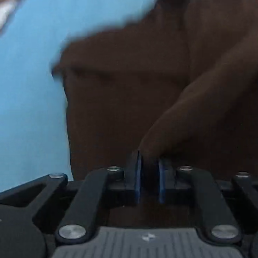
Q1. How much is the distance from the spot at (139, 123) to the blue bed at pixel (3, 75)? Use a full sentence.
A1. The distance separating the spot at (139, 123) and the blue bed at pixel (3, 75) is roughly 28 centimeters.

Q2. How much is the distance from the spot at (66, 165) to the spot at (14, 104)? Use a full sentence.
A2. The distance separating the spot at (66, 165) and the spot at (14, 104) is roughly 15 centimeters.

Q3. How much is the distance from the spot at (206, 251) to the spot at (122, 131)? Use a full sentence.
A3. The distance separating the spot at (206, 251) and the spot at (122, 131) is roughly 24 centimeters.

Q4. How much is the distance from the spot at (133, 10) to the spot at (23, 29)? Use a full sentence.
A4. The distance separating the spot at (133, 10) and the spot at (23, 29) is roughly 25 centimeters.

Q5. In terms of depth, which comes first from the camera: the spot at (206, 251) or the blue bed at pixel (3, 75)? Use a full sentence.
A5. Checking the spot at (206, 251) against the blue bed at pixel (3, 75), the one with less depth is the spot at (206, 251).

Q6. Distance of the spot at (23, 29) from the lens? Use a full sentence.
A6. In this image, the depth of the spot at (23, 29) is roughly 51 centimeters.

Q7. Which sits further from the lens, the spot at (133, 10) or the spot at (14, 104)? Use a full sentence.
A7. In terms of distance to the camera, between the spot at (14, 104) and the spot at (133, 10) the larger belongs to the spot at (133, 10).

